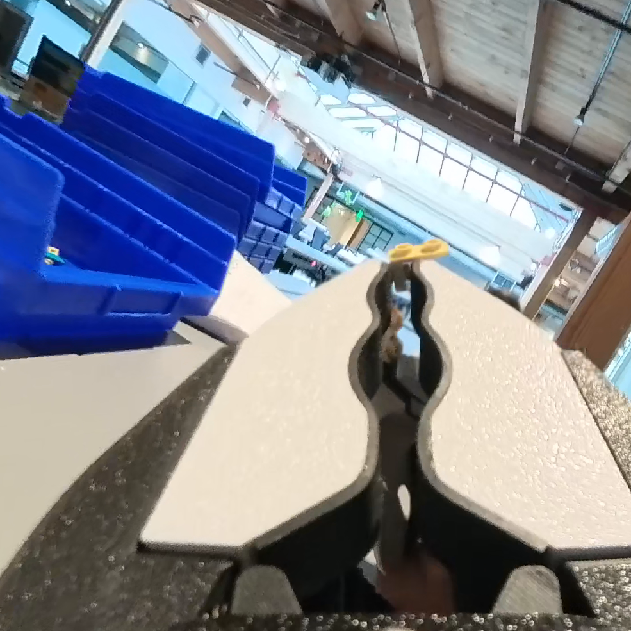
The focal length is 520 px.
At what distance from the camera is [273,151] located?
0.69 metres

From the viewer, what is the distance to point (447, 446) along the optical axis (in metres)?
0.07

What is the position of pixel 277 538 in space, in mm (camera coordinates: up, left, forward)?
(-27, 4, 66)

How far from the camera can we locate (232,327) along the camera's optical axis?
0.54 metres

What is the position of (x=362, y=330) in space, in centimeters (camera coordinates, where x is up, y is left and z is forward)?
(-0.3, -1.0, 9.9)

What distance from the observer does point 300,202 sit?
2.941ft

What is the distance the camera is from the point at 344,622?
0.175ft

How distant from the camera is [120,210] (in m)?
0.52

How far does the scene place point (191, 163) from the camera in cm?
71.3

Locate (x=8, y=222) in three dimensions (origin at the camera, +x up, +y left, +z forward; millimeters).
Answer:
(49, 158, 304)

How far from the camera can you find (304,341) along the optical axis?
98mm

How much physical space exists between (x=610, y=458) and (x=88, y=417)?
0.913 ft

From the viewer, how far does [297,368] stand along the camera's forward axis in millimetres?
92
